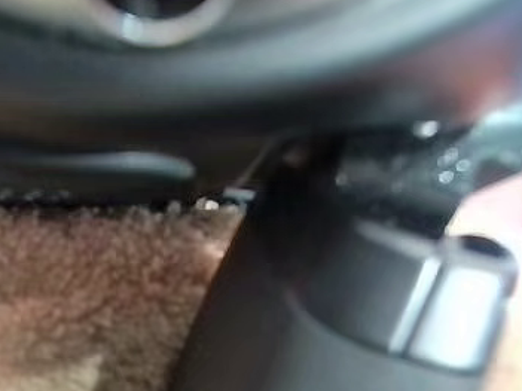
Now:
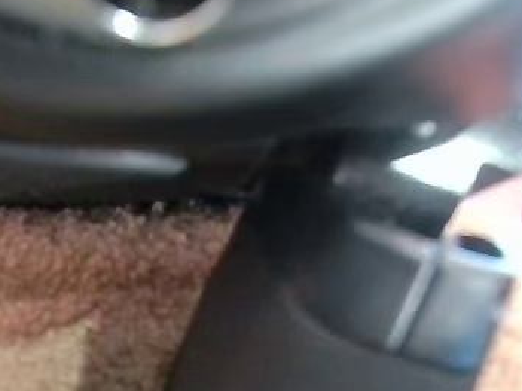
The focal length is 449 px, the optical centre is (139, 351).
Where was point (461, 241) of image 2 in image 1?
on the gripper
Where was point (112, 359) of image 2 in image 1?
moved
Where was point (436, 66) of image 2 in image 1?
on the gripper
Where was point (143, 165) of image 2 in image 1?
on the gripper
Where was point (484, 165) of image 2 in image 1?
on the gripper
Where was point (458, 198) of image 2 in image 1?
on the gripper
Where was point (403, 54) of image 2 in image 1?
on the gripper
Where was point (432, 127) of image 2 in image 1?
on the gripper
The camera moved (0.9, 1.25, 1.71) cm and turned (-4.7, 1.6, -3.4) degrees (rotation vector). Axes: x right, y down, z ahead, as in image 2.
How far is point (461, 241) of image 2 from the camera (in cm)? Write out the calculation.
Match in image 1: it moves with the camera, so can't triangulate
Estimated depth ~ 5.9 cm
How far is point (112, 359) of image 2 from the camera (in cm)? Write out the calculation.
Match in image 1: it moved, so can't triangulate
Estimated depth ~ 7.7 cm
